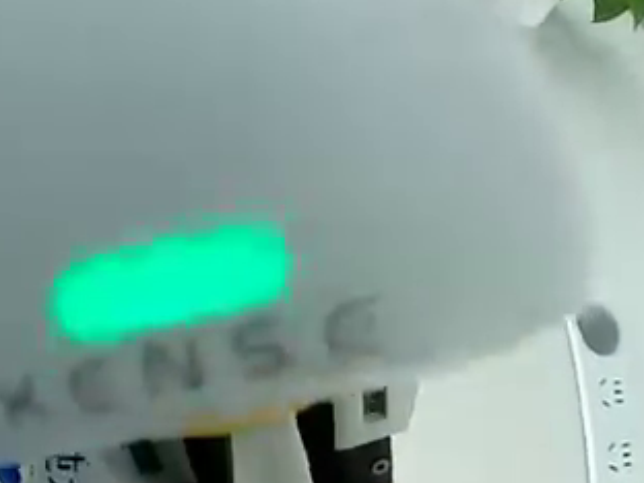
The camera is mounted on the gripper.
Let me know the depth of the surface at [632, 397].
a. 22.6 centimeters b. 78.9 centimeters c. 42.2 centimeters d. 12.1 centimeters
a
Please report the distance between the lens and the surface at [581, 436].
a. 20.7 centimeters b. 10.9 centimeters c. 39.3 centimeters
a
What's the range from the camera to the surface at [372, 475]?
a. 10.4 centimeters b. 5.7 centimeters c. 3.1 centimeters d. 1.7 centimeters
a
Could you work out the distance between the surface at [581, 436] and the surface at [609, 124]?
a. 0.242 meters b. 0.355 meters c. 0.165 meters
b
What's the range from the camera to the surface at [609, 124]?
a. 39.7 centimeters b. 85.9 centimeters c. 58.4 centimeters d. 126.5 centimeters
a
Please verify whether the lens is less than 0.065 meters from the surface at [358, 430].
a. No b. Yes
a
